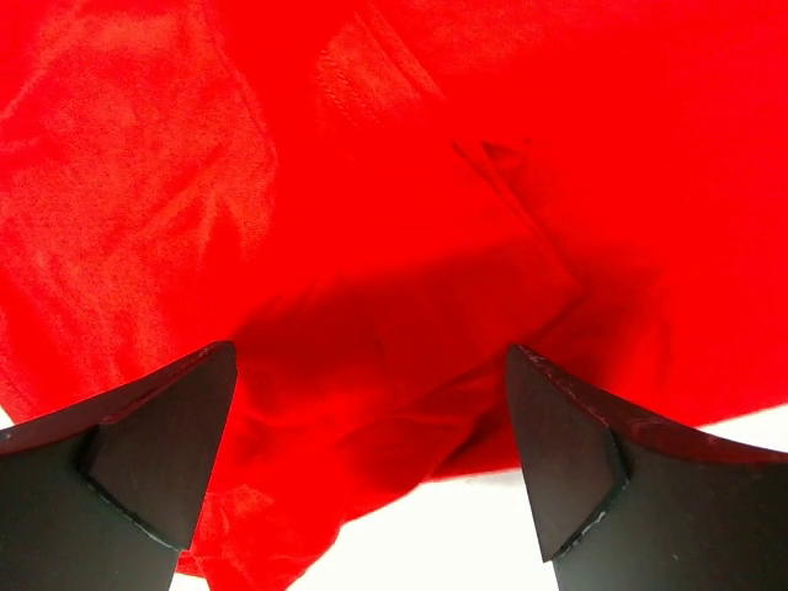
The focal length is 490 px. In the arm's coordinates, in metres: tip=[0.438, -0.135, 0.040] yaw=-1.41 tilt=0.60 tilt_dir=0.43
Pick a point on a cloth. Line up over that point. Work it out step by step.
Cloth: at (387, 191)
Where the gripper would land: (376, 337)
Gap right in the image ≈ 0.004 m
Gap up in the image ≈ 0.048 m
Image right, in the arm's axes = (cos(yaw), sin(yaw)) = (cos(-1.41), sin(-1.41)) = (0.160, -0.987)
Image up, in the arm's axes = (-sin(yaw), cos(yaw)) = (0.987, 0.160)
Move = gap right × image right + gap up × image up = 0.004 × (0.160, -0.987) + 0.048 × (0.987, 0.160) = (0.048, 0.004) m
Target = tip + move = (0.438, -0.135) + (0.048, 0.004) = (0.486, -0.131) m
Distance to move = √(0.048² + 0.004²) = 0.048 m
Lined up before moving (within 0.02 m)? 0.048 ≥ 0.02, so no
